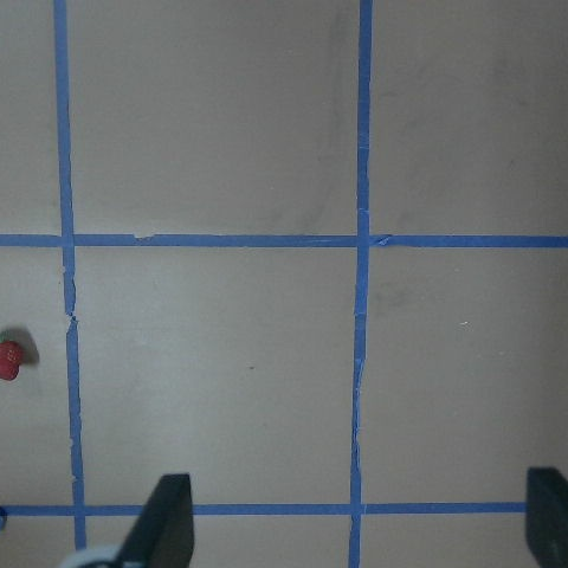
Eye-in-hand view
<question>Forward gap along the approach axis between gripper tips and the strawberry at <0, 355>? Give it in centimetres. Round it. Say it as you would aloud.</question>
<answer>Twenty-seven centimetres</answer>
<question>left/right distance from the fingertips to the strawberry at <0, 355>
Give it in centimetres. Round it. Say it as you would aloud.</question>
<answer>Left twenty-six centimetres</answer>
